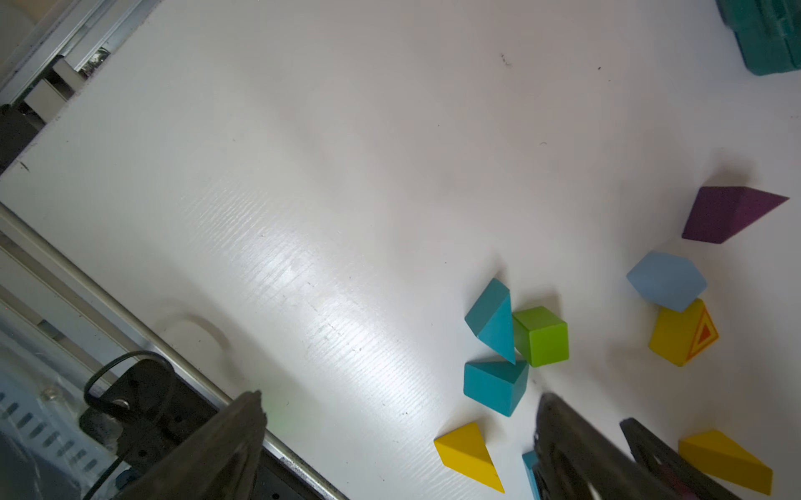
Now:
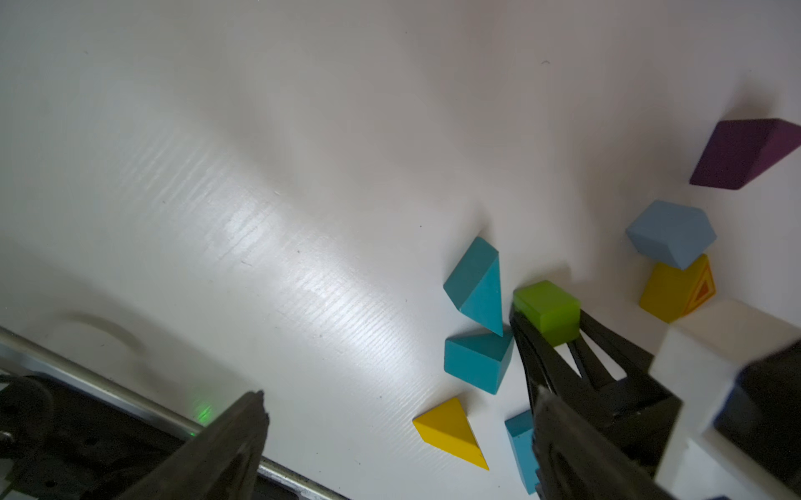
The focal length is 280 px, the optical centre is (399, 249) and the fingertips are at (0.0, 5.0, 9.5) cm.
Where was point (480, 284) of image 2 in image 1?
[494, 315]
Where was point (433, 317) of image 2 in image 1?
[454, 342]
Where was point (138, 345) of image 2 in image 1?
[226, 344]
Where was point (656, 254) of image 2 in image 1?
[655, 297]
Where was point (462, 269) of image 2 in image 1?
[480, 303]
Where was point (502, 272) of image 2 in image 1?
[516, 307]
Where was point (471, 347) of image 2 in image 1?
[487, 371]
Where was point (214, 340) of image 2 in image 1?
[279, 345]
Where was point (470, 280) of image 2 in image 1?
[486, 312]
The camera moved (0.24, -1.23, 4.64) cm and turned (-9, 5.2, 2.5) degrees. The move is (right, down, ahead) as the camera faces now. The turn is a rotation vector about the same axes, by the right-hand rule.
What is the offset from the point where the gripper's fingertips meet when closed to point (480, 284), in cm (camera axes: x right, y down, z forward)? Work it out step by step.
Same point in image 1: (494, 315)
Lens distortion: small, but non-square pixels can throw off triangulation
Depth by eye ≈ 16.7 cm
Right of the camera = (x − centre x) × depth / focal length = (480 − 399) × 16.7 / 280 = 4.8 cm
Down from the camera = (y − centre y) × depth / focal length = (284 − 249) × 16.7 / 280 = 2.1 cm
Offset = (right, down, depth) − fingertips = (4.8, 2.1, 16.7) − (0.0, 5.0, 9.5) = (4.8, -2.9, 7.2) cm
Between the fingers? no
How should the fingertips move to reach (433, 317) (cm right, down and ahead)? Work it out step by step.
Same point in image 1: (454, 342)
Lens distortion: small, but non-square pixels can throw off triangulation
Depth by eye ≈ 20.2 cm
Right of the camera ≈ 2.4 cm
Down from the camera ≈ 4.6 cm
Offset = (right, down, depth) − fingertips = (2.4, 4.6, 20.2) − (0.0, 5.0, 9.5) = (2.4, -0.4, 10.7) cm
Between the fingers? no
